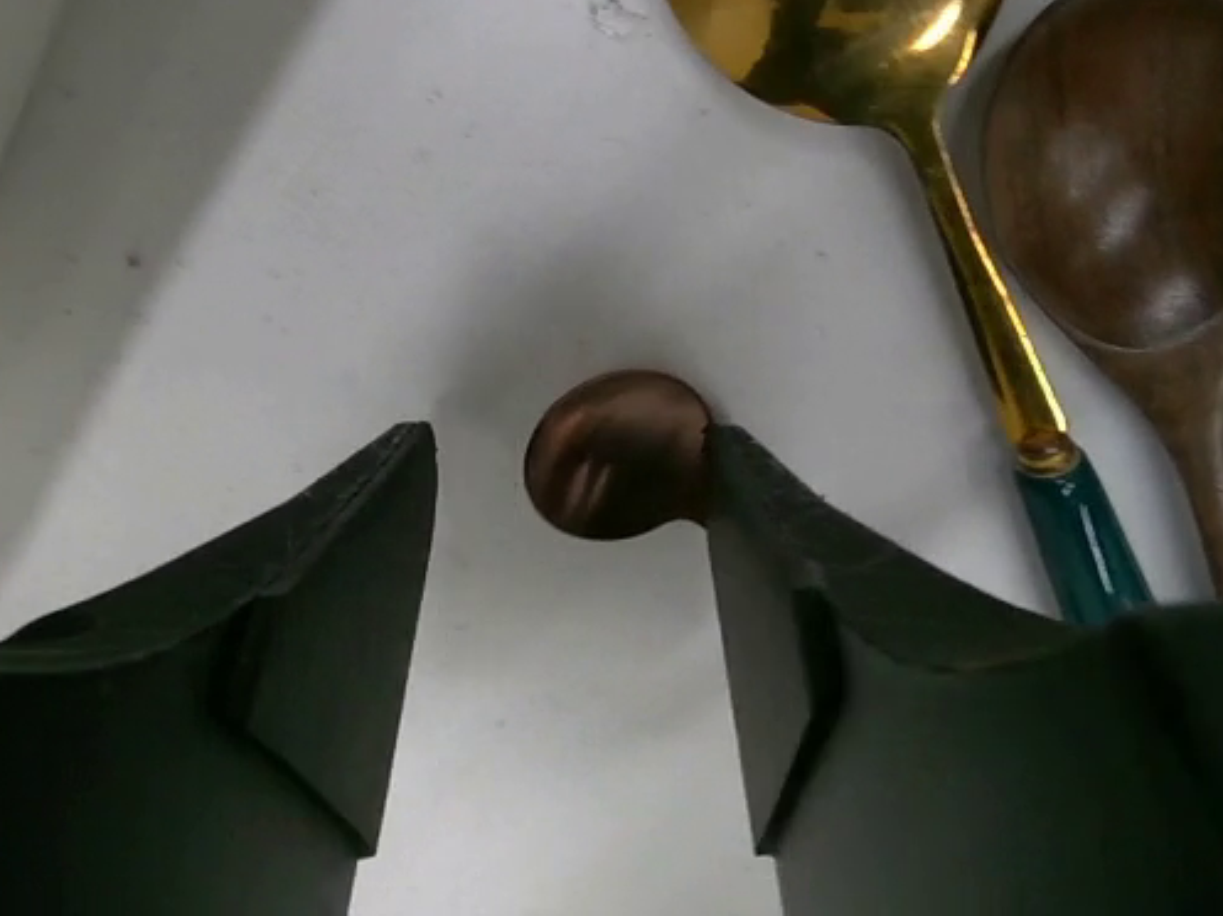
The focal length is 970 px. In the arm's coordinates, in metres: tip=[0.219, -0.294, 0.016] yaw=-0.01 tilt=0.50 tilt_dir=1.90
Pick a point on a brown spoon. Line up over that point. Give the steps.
Brown spoon: pixel (1130, 151)
Where the gripper would land: (562, 443)
Error right in the picture ≈ 0.069 m
Error up in the picture ≈ 0.051 m
Picture right, in the arm's axes = (cos(yaw), sin(yaw)) = (cos(-0.01), sin(-0.01)) = (1.000, -0.010)
Picture up, in the arm's axes = (-sin(yaw), cos(yaw)) = (0.010, 1.000)
Move = error right × picture right + error up × picture up = 0.069 × (1.000, -0.010) + 0.051 × (0.010, 1.000) = (0.070, 0.050) m
Goal = tip + move = (0.219, -0.294) + (0.070, 0.050) = (0.289, -0.244) m
Length of the move = √(0.070² + 0.050²) = 0.086 m
Lined up before the move (within 0.02 m)? 0.086 ≥ 0.02, so no
